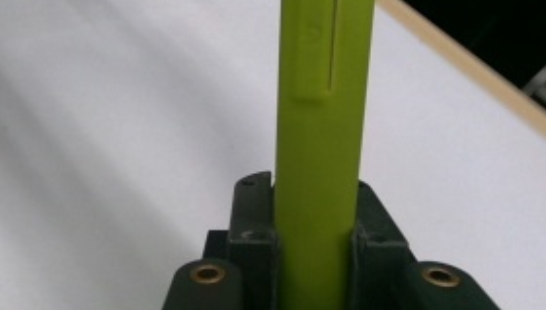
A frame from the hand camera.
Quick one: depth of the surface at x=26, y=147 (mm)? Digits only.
181

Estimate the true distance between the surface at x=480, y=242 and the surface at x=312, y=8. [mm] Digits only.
220

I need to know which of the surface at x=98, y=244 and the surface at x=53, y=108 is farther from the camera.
surface at x=53, y=108

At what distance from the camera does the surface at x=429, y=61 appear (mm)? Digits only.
367

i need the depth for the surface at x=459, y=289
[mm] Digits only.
66

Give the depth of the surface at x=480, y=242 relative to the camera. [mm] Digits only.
244

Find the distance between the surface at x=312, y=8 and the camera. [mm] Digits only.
71

